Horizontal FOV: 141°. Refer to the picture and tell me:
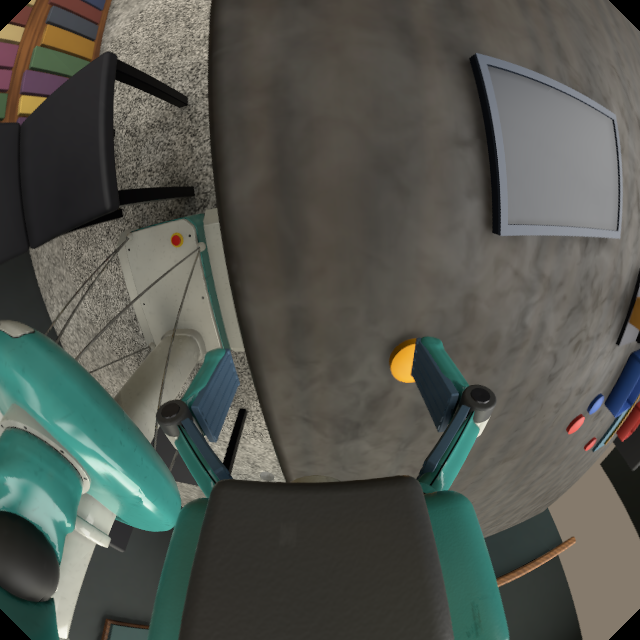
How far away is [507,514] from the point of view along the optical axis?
52.1cm

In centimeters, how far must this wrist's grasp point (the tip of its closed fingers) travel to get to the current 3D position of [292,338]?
7.0

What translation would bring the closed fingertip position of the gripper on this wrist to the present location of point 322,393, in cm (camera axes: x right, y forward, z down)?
(0.0, 9.2, 4.4)

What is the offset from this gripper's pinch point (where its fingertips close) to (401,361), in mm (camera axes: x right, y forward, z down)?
(62, 62, 11)

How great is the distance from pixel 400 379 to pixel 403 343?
0.033 metres

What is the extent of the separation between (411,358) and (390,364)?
0.060ft

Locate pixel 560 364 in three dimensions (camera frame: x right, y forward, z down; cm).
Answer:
(29.7, 22.0, 5.5)

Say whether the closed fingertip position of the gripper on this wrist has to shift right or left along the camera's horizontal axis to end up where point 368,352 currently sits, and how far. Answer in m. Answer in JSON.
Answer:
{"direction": "right", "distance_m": 0.037}

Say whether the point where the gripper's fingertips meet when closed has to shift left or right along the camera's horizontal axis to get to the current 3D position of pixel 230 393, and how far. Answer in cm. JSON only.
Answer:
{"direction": "left", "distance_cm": 4.8}

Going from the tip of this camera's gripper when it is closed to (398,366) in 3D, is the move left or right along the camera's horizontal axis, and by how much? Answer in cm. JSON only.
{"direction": "right", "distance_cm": 6.1}

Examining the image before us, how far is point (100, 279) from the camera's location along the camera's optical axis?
0.959m

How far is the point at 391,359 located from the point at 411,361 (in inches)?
0.65

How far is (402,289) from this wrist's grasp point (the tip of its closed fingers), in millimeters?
86

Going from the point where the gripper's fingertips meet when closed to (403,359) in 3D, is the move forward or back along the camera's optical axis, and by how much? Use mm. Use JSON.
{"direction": "forward", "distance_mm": 61}

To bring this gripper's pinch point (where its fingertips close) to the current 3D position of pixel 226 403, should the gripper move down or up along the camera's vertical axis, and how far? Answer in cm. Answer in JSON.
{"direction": "down", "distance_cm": 1.9}

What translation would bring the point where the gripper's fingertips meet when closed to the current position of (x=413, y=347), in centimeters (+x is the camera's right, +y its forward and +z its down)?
(7.1, 5.8, -0.1)

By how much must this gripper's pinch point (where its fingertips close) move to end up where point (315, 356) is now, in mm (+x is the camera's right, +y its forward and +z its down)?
(-6, 73, 7)

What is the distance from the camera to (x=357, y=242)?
0.166 m

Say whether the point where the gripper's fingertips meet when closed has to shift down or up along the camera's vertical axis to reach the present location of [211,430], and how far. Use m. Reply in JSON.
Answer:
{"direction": "down", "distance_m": 0.026}

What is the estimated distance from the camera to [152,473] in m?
0.264
